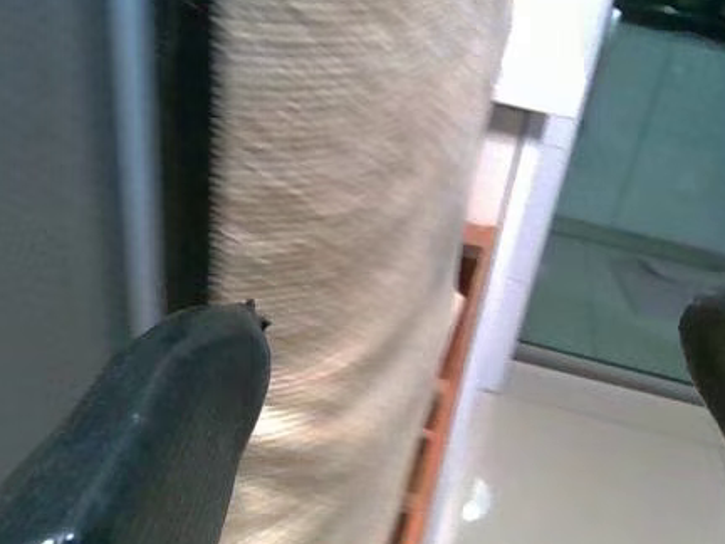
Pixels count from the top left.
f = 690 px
**Does the point at (x=135, y=507) appear deeper in the image than the point at (x=260, y=341)?
A. No
B. Yes**
A. No

**What's the distance to the point at (x=180, y=350) from the camera position?
A. 1.0 centimeters
B. 2.0 centimeters
C. 3.9 centimeters
D. 7.9 centimeters**
D. 7.9 centimeters

**Let me check the distance from the point at (x=180, y=350) to the point at (x=136, y=366).**
0.5 centimeters

